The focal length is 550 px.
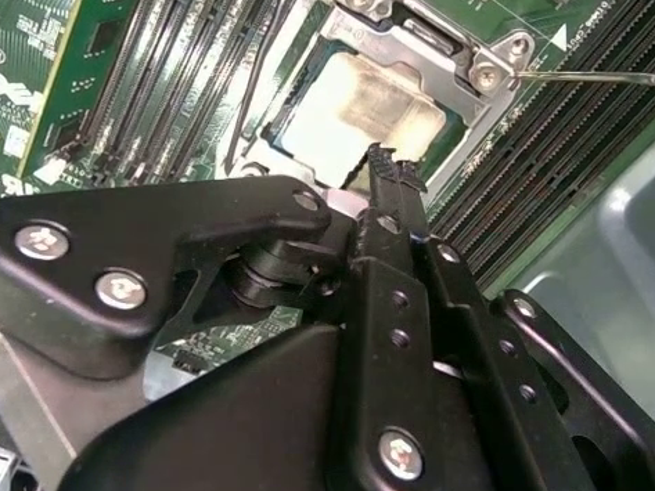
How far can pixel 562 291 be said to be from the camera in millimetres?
199

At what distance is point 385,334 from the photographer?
0.271 feet

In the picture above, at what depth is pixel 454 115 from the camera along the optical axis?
174 millimetres

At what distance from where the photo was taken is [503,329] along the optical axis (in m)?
0.099

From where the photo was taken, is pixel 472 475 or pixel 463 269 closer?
pixel 472 475

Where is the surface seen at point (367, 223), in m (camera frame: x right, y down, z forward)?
(0.009, -0.005, 0.123)

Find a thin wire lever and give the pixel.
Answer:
(639,75)

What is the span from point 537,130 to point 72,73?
14.4 cm

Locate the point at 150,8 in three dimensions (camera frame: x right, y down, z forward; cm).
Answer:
(-5.2, -7.0, 15.9)

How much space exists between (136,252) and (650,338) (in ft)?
0.490

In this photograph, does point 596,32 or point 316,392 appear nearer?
point 316,392

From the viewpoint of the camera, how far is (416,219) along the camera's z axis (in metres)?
0.140

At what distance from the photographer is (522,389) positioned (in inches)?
3.36

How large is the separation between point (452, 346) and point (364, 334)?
1.01 inches

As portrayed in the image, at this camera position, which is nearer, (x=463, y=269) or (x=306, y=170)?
(x=463, y=269)

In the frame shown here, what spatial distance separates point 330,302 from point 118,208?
4.4 centimetres

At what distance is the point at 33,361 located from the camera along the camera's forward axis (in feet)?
0.222

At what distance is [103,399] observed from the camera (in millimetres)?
68
